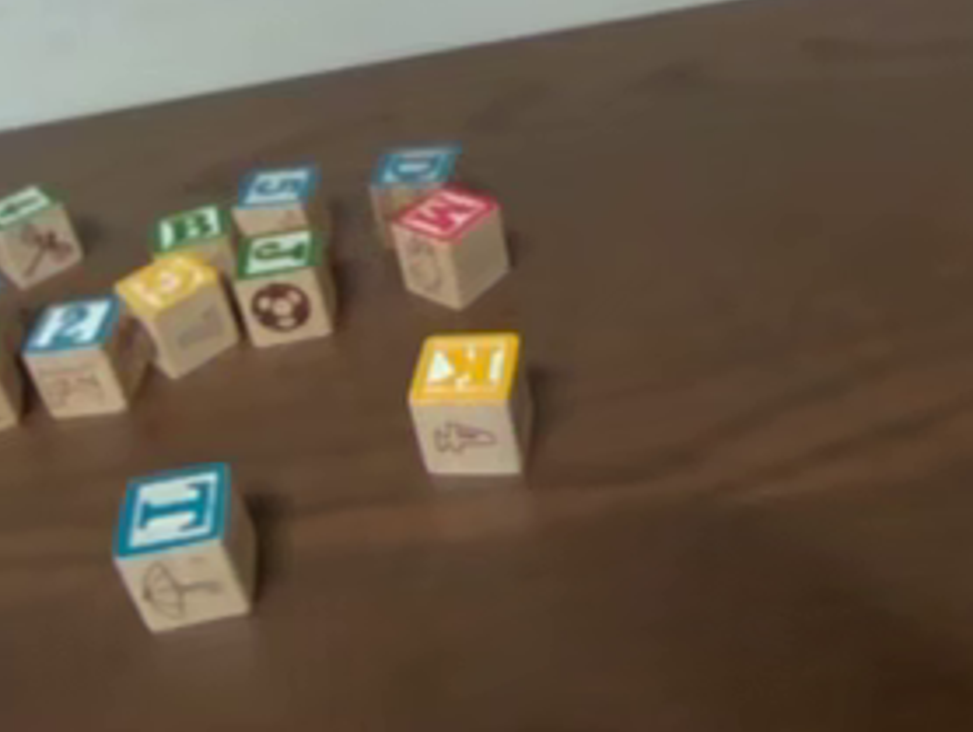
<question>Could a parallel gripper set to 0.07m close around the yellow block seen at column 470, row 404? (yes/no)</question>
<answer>yes</answer>
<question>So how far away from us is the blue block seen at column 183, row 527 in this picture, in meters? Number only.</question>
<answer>0.305</answer>
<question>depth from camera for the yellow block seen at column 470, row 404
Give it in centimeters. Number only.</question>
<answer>33.1</answer>
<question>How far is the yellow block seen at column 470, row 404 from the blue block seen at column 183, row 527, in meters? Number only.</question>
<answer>0.087</answer>
